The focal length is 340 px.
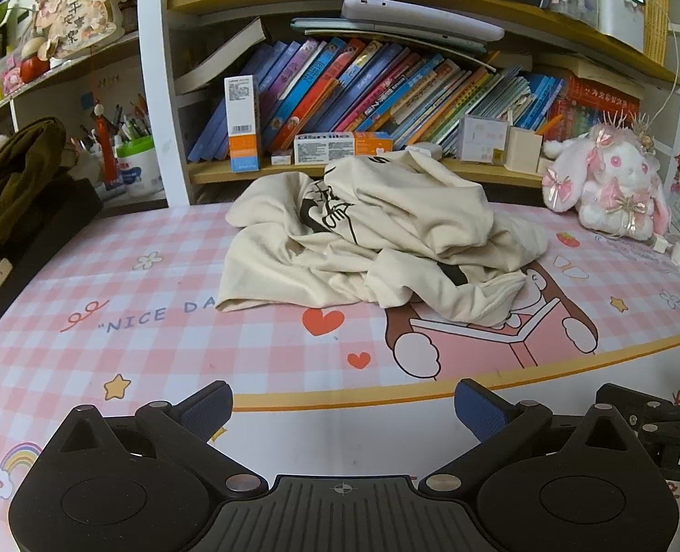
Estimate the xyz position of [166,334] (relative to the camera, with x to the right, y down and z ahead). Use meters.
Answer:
(-0.142, 0.046, 0.252)

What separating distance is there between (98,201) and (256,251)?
37.5 centimetres

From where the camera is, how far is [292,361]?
0.761 ft

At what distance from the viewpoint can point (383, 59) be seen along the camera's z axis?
0.432 metres

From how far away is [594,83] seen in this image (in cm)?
43.2

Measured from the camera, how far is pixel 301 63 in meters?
0.426

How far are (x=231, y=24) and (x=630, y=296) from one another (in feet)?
2.225

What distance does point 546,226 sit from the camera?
422 mm

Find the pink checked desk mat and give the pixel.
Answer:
(114,341)

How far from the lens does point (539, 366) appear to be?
0.224m

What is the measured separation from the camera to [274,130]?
0.476 metres

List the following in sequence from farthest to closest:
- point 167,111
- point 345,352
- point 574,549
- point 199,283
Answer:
point 167,111 → point 199,283 → point 345,352 → point 574,549

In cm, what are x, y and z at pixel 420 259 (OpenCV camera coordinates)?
(6.2, -1.3, 26.3)

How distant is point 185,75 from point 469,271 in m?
0.432

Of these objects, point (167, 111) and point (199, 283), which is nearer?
point (199, 283)

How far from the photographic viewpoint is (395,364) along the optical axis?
0.230 metres

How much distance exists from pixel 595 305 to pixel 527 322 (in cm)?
10.8

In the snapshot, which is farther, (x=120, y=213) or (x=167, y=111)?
(x=120, y=213)
